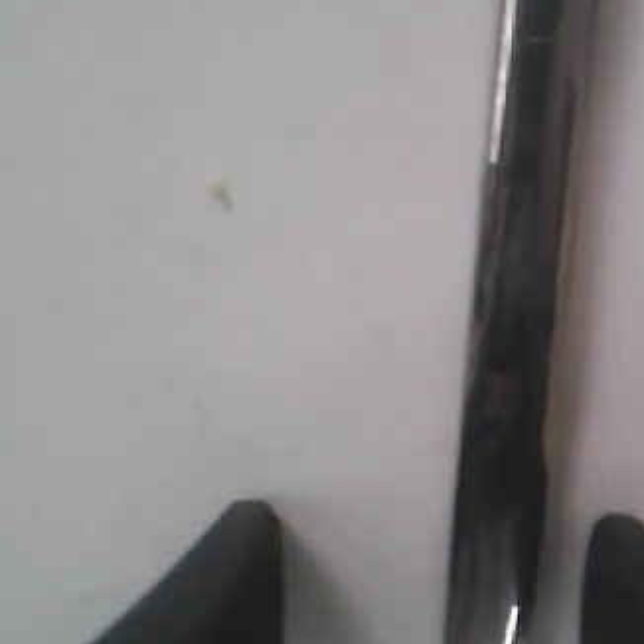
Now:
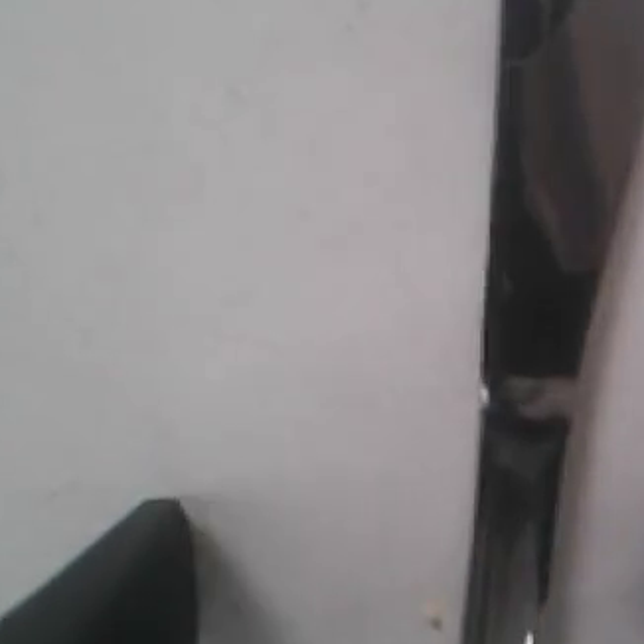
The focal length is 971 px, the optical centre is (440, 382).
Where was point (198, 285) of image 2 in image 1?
out of view
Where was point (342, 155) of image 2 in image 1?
out of view
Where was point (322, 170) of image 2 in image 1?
out of view
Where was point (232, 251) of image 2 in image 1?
out of view
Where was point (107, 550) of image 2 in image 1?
on the gripper
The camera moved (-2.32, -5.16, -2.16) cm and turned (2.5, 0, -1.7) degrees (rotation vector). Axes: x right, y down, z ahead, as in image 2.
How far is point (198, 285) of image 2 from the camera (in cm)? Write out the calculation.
Match in image 1: out of view, so can't triangulate
Estimated depth ≈ 12.2 cm
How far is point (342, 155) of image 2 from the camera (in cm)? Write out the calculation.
Match in image 1: out of view, so can't triangulate
Estimated depth ≈ 11.8 cm
